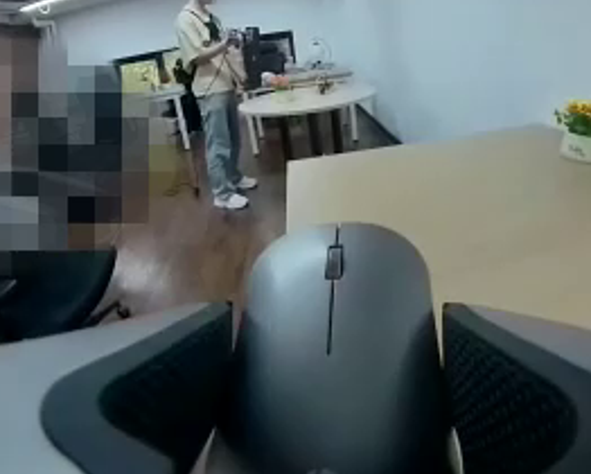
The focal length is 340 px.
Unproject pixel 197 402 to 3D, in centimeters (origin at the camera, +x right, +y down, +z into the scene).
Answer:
(-2.6, 4.4, 9.0)

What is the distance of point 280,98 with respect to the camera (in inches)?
86.37

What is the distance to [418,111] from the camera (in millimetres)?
2392

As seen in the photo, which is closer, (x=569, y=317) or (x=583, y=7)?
(x=569, y=317)

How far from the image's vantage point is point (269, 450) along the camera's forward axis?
0.085 meters

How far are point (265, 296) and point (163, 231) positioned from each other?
2.698 meters

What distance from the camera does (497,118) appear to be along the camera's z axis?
1368mm

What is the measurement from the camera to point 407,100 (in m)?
2.585

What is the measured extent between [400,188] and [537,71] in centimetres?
82.0

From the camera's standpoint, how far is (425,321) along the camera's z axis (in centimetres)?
9.6

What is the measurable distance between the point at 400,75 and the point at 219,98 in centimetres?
153.0

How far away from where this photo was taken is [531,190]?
70.2 cm

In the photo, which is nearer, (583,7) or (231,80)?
(583,7)

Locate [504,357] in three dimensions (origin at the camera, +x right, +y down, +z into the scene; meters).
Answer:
(0.043, 0.028, 0.066)

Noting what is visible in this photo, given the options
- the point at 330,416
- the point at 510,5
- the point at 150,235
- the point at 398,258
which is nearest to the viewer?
the point at 330,416

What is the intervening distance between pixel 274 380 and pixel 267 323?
1.5 centimetres

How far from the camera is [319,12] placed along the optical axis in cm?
489.8

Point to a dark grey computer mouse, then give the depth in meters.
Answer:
(337, 400), 0.084 meters
